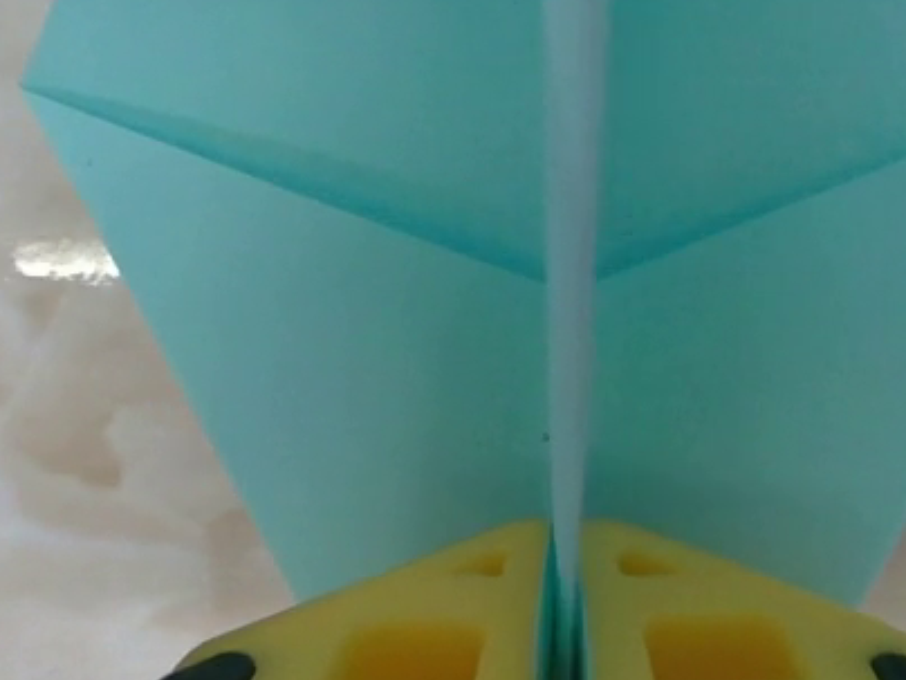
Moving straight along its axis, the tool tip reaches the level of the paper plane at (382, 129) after 20 mm.
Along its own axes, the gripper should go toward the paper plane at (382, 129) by 20 mm left and 41 mm up.
